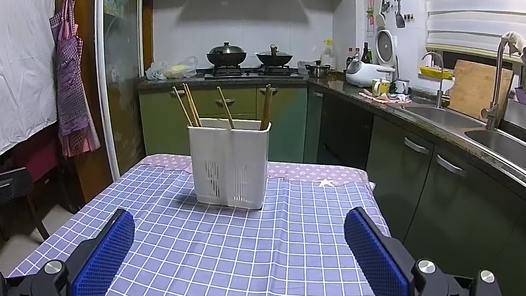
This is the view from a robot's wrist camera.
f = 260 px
Estimate the camera's range to the white plastic two-compartment utensil holder.
(1) 0.72m
(2) 0.45m
=> 2
the white plastic two-compartment utensil holder how wide
(1) 0.22m
(2) 0.09m
(3) 0.14m
=> 3
